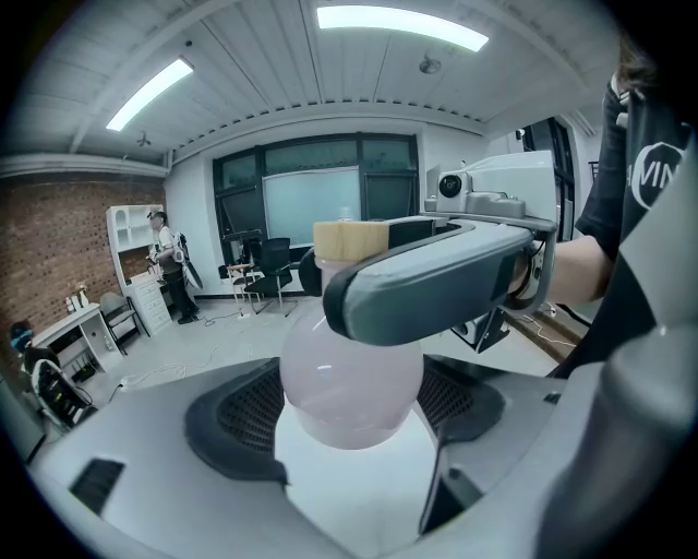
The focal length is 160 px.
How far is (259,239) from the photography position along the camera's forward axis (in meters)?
2.605

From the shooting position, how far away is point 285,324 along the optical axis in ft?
5.997

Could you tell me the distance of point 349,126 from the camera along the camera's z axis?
1931 mm

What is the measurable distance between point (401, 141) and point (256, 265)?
126.35 inches

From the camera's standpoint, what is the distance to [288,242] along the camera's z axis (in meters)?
2.088

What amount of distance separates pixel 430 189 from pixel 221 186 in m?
3.478

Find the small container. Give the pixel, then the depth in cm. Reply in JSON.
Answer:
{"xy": [352, 371], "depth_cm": 6.1}

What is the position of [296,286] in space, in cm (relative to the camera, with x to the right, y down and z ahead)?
(-83.8, 15.6, 257.1)

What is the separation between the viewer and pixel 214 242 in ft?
7.807

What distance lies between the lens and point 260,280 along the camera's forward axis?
2.081m

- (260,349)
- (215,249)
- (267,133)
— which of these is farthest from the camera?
(215,249)

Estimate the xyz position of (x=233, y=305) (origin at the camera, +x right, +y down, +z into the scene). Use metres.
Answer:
(-1.854, 0.460, 2.336)

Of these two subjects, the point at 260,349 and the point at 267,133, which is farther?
the point at 267,133

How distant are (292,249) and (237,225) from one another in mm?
1146

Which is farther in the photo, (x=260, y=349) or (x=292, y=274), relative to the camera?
(x=292, y=274)

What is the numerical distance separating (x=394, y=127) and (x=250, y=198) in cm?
259.9

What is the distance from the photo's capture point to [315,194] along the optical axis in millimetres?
2458

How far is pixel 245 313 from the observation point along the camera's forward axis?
2073mm
